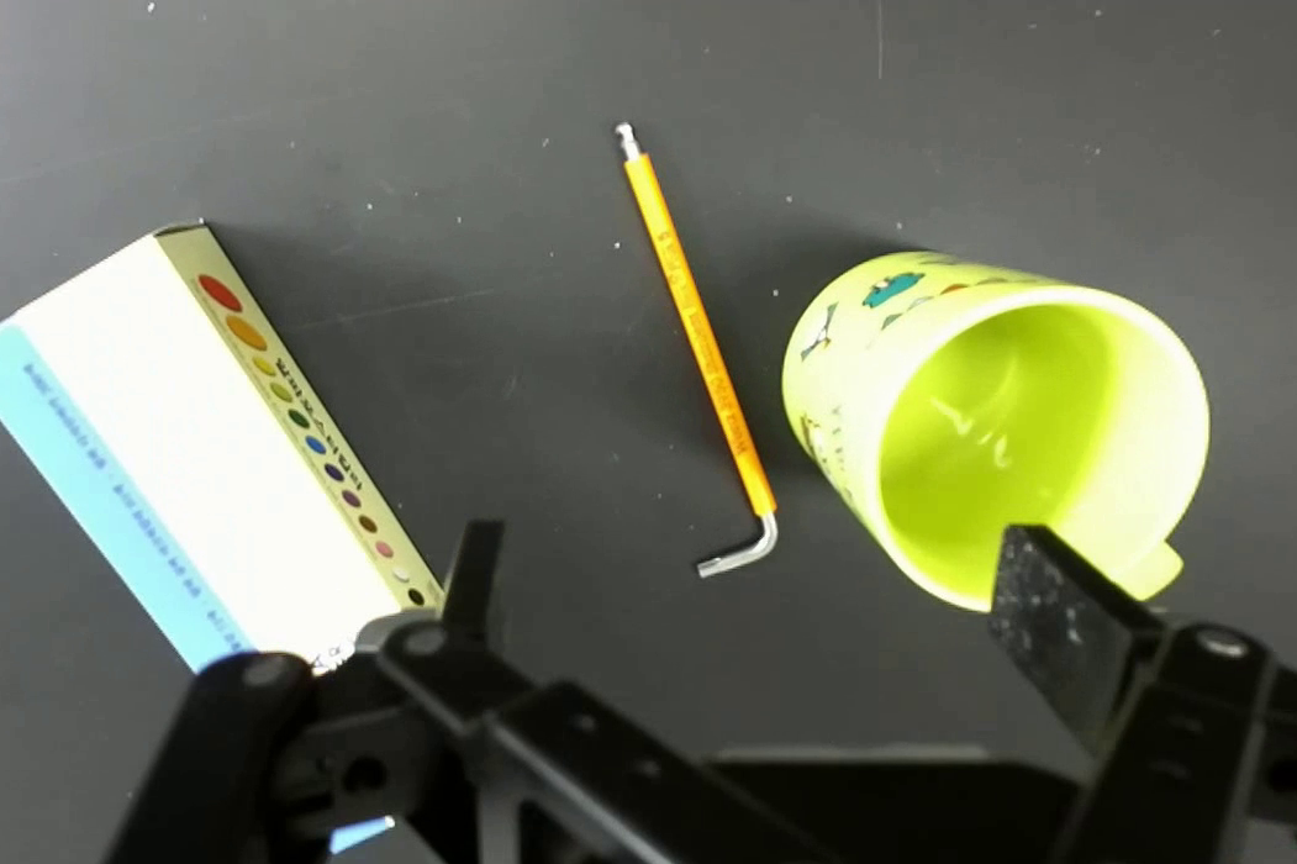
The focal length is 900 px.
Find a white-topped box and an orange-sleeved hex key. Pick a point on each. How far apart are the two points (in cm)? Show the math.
White-topped box: at (212, 457), depth: about 27.6 cm
Orange-sleeved hex key: at (700, 333), depth: about 30.8 cm
Offset across the image: about 15.8 cm
Depth offset = 30.8 - 27.6 = 3.2 cm
Straight-line distance = sqrt(offset across the image^2 + depth offset^2) = sqrt(15.8^2 + 3.2^2) = 16.1 cm
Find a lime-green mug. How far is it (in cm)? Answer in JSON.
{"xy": [977, 419], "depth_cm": 30.8}
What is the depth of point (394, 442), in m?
0.322
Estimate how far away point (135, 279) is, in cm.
25.7
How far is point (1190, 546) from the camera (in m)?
0.343
